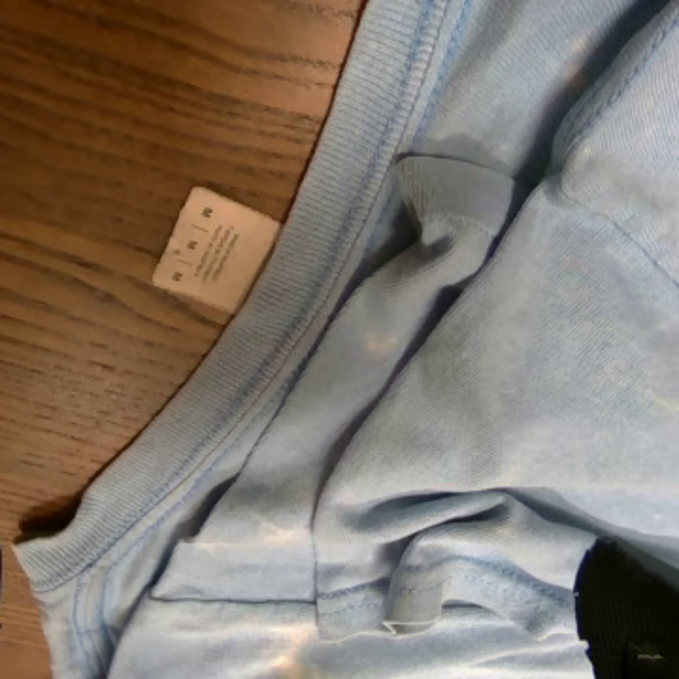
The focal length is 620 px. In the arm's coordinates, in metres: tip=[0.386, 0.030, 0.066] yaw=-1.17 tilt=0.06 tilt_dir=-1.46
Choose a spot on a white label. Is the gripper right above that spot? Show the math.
White label: pixel (221, 242)
Going straight down, the gripper lands at: (274, 346)
Offset right in the picture ≈ -0.012 m
Offset up in the picture ≈ 0.027 m
Picture right, in the arm's axes = (cos(yaw), sin(yaw)) = (cos(-1.17), sin(-1.17)) = (0.390, -0.921)
Picture up, in the arm's axes = (-sin(yaw), cos(yaw)) = (0.921, 0.390)
Move = offset right * picture right + offset up * picture up = -0.012 * (0.390, -0.921) + 0.027 * (0.921, 0.390) = (0.020, 0.022) m
Goal = tip + move = (0.386, 0.030) + (0.020, 0.022) = (0.406, 0.052) m
Distance to move = sqrt(0.020^2 + 0.022^2) = 0.030 m
Lined up (within 0.02 m)? 0.030 >= 0.02, so no
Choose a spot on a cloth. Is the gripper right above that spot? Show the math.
Cloth: pixel (564, 376)
Going straight down, the gripper lands at: (274, 346)
Offset right in the picture ≈ 0.070 m
Offset up in the picture ≈ -0.001 m
Picture right, in the arm's axes = (cos(yaw), sin(yaw)) = (cos(-1.17), sin(-1.17)) = (0.390, -0.921)
Picture up, in the arm's axes = (-sin(yaw), cos(yaw)) = (0.921, 0.390)
Move = offset right * picture right + offset up * picture up = 0.070 * (0.390, -0.921) + (-0.001) * (0.921, 0.390) = (0.026, -0.065) m
Goal = tip + move = (0.386, 0.030) + (0.026, -0.065) = (0.412, -0.035) m
Distance to move = sqrt(0.026^2 + (-0.065)^2) = 0.070 m
Lined up (within 0.02 m)? 0.070 >= 0.02, so no
